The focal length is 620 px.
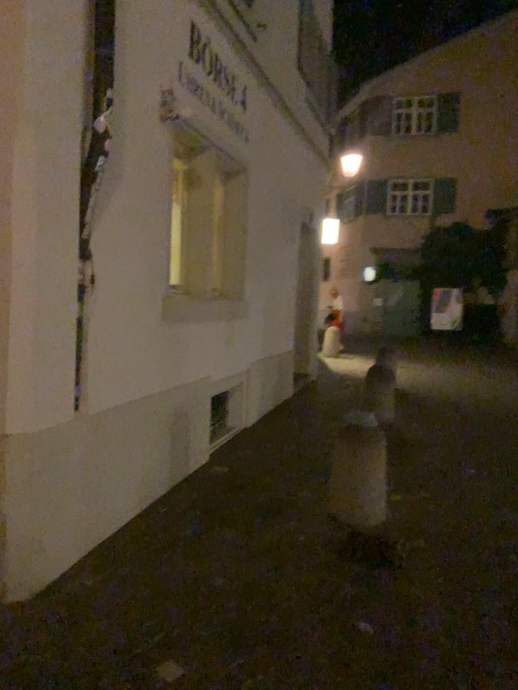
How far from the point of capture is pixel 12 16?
266 cm

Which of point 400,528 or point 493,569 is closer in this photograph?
point 493,569

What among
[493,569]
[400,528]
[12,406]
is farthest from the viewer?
[400,528]

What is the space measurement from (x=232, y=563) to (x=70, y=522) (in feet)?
2.90

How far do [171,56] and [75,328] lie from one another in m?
2.07

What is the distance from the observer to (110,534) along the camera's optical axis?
11.7 feet

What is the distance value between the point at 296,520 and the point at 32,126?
279cm

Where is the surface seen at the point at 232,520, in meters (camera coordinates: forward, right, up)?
(3.94, -0.17, -1.11)

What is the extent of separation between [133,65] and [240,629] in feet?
9.99

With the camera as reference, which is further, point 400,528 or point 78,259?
point 400,528

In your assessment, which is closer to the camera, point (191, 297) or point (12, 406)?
point (12, 406)

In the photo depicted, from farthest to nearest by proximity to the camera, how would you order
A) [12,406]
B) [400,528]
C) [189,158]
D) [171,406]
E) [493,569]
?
1. [189,158]
2. [171,406]
3. [400,528]
4. [493,569]
5. [12,406]

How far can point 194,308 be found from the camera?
15.6 ft

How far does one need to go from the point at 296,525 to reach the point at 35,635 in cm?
180

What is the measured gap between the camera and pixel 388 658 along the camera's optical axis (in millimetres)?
2637

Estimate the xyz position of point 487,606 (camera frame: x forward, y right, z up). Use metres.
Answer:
(3.15, 1.15, -1.32)

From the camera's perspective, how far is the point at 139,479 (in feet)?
13.0

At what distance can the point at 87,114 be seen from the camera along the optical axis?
305 cm

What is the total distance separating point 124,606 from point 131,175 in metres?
2.33

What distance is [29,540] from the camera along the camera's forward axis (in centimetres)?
284

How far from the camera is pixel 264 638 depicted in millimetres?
2685

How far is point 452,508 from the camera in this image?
4493 millimetres

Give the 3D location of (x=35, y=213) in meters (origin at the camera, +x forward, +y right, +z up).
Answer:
(2.74, -1.00, 0.59)
